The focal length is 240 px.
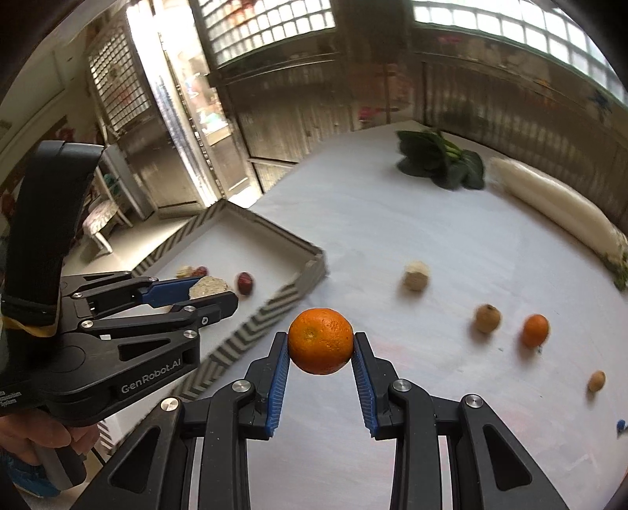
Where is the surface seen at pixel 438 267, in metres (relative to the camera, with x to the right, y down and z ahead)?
(0.133, -0.012, 0.241)

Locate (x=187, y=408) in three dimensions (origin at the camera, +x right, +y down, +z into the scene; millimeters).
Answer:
(-45, 45, 66)

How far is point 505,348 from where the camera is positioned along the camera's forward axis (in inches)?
6.68

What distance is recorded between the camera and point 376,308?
0.23m

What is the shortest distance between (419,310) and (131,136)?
2365 mm

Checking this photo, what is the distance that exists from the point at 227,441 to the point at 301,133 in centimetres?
91.2

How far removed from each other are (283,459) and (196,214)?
217.8cm

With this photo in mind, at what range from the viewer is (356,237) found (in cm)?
29.0

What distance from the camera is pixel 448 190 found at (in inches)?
12.57

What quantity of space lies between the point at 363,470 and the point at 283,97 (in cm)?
95.5

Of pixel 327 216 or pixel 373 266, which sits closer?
pixel 373 266

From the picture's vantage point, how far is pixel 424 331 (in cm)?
20.2

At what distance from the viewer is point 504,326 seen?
0.18 m

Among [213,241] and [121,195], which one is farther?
[121,195]

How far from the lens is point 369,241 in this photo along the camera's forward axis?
0.28 meters

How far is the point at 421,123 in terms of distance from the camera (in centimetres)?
46.7

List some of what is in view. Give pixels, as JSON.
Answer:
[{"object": "small brown fruit", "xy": [596, 380]}]

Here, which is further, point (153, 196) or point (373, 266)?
point (153, 196)
